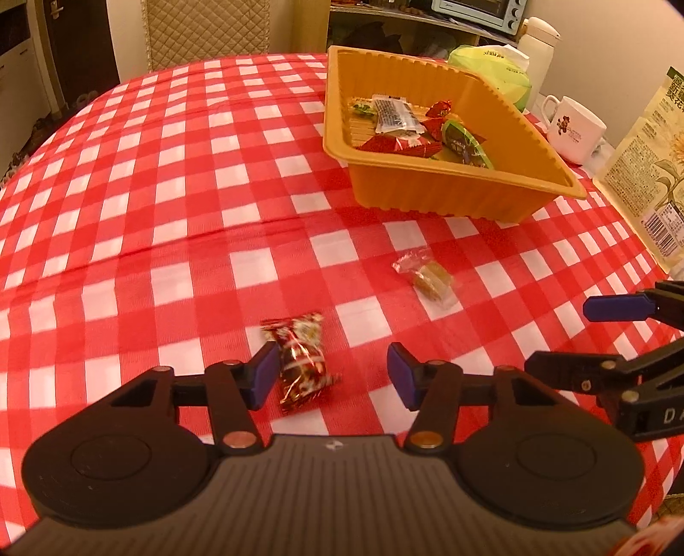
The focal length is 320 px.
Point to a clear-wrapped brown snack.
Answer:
[429, 276]

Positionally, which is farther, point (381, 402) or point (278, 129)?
point (278, 129)

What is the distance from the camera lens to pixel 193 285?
7.50 inches

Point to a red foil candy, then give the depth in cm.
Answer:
(301,364), 15.0 cm

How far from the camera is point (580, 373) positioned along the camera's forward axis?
0.107 m

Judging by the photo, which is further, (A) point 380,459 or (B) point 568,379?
(B) point 568,379

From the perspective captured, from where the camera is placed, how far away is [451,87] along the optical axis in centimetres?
36.1

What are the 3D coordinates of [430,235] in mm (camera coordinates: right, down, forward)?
(74, -26, 235)

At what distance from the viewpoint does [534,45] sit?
0.368 meters

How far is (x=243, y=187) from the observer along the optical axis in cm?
25.0

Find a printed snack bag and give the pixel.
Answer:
(650,170)

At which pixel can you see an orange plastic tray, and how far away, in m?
(427, 195), 0.227 m

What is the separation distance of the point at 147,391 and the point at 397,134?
0.267 m

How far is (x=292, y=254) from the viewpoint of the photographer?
213 millimetres

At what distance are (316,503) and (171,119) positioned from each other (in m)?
0.398

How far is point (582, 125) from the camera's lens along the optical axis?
31.4 centimetres

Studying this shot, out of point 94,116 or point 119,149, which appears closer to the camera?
point 119,149

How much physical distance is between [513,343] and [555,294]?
75 millimetres

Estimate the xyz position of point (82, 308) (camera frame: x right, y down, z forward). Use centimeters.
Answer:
(-17.2, 2.6, 16.7)

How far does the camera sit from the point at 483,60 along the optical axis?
0.364 meters

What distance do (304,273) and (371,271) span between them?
44 mm
